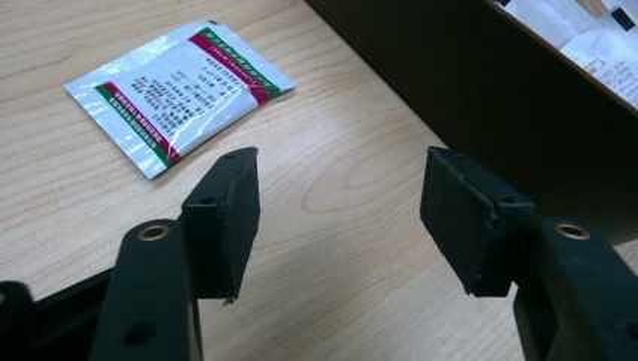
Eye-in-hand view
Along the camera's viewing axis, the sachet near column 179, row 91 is 15cm out.
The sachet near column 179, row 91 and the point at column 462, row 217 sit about 13cm from each other.
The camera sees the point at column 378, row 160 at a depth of 15cm.
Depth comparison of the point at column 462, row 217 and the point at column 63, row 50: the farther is the point at column 63, row 50.
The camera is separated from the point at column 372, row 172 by 15cm.
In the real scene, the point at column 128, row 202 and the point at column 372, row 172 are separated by 10cm, point to point.
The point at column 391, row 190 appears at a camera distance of 14cm.
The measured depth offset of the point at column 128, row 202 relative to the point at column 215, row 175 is 4cm.
